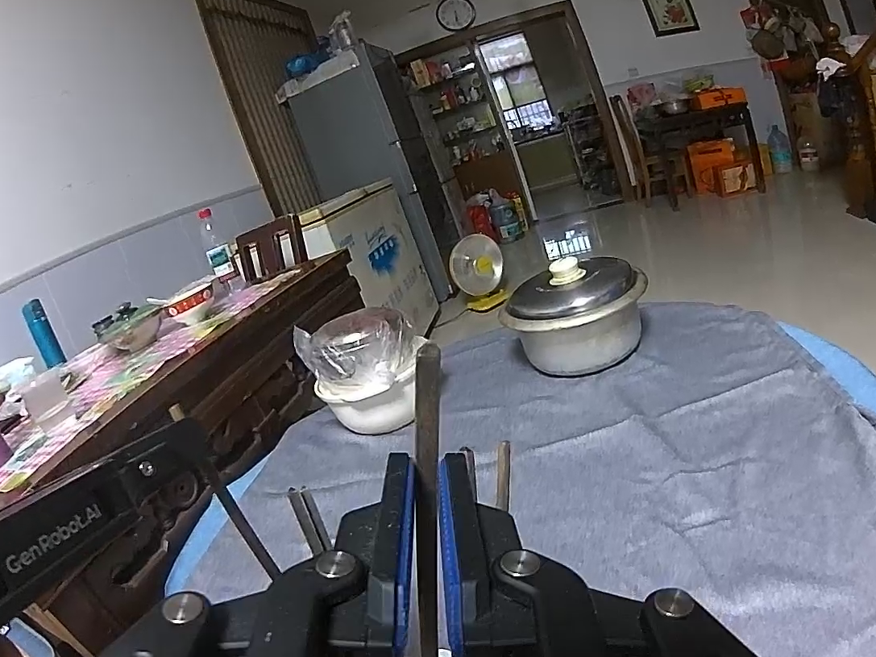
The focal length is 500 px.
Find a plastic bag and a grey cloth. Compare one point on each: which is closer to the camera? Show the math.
Plastic bag: pixel (363, 348), depth ≈ 65.5 cm
Grey cloth: pixel (717, 468), depth ≈ 39.6 cm
Depths: 39.6 < 65.5
Answer: grey cloth
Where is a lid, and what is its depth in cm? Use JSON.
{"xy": [574, 287], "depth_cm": 63.8}
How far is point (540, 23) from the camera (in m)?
3.91
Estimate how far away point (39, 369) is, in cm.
119.5
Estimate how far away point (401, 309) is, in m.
2.46
